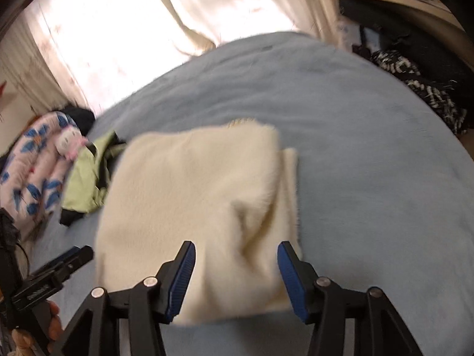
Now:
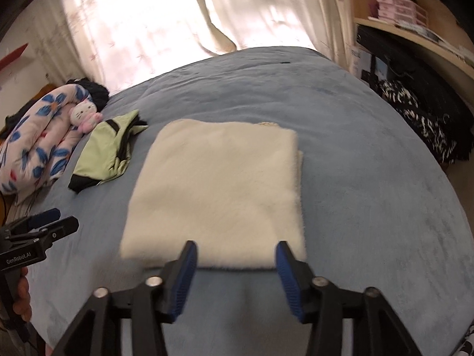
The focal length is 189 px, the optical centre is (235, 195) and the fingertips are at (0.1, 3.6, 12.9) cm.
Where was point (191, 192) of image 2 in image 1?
[160, 219]
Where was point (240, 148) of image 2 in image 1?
[206, 158]
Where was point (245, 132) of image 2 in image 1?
[211, 139]
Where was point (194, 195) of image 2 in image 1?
[164, 222]
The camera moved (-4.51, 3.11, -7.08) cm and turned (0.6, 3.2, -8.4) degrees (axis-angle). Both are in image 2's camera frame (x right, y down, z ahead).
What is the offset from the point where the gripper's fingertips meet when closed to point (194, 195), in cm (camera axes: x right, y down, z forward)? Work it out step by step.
In image 1: (164, 222)
Lens distortion: too large to triangulate
Estimated depth: about 27.4 cm
Right of the camera: about -6.1 cm
Down from the camera: about 0.0 cm
From the fingertips = (right, down, depth) - fingertips = (-6.1, 0.0, 27.4) - (0.1, 3.6, 12.9) = (-6.2, -3.6, 14.5) cm
Would the fingertips close on that exact spot? no
